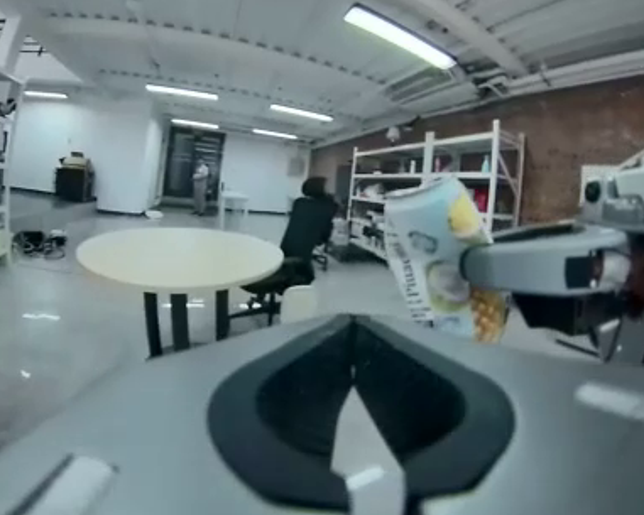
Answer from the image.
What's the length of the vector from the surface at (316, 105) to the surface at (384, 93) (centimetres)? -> 178.0 centimetres
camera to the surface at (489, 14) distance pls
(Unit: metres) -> 1.266 metres
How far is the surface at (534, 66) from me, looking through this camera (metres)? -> 1.794 metres
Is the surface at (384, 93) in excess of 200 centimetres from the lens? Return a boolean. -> True
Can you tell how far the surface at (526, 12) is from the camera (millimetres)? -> 1082 millimetres
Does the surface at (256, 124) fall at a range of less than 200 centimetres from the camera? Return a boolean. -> False
